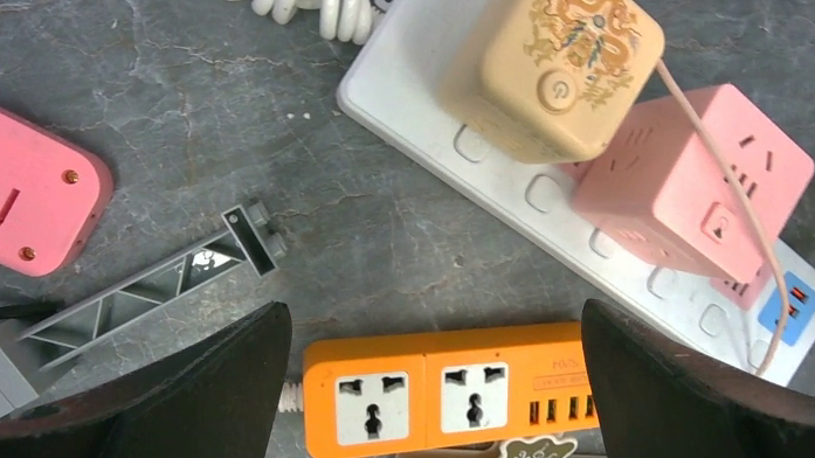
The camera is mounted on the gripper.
Query: Suppose you stand behind the camera facing the same way. Which shoulder, right or left, is the pink charger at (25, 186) closer to?
a: right b: left
Result: b
Query: Which of the gripper's sides, right or left, faces away from the pink charger from the wrist camera's view?
a: left b: right
Result: b
Query: If the photo were cut along a vertical line running between the tan plug cube at (561, 50) and the orange power strip, which piece would hold the tan plug cube at (561, 50), the right or left one?
a: left b: right
Result: b
Query: After img = np.fliplr(img), which side of the orange power strip is the tan plug cube at (561, 50) on, right or left?
a: left b: right
Result: a
Query: With y measured upward from the image's bottom edge, is the y of the pink charger greater than the y of the orange power strip?
a: yes b: no
Result: a
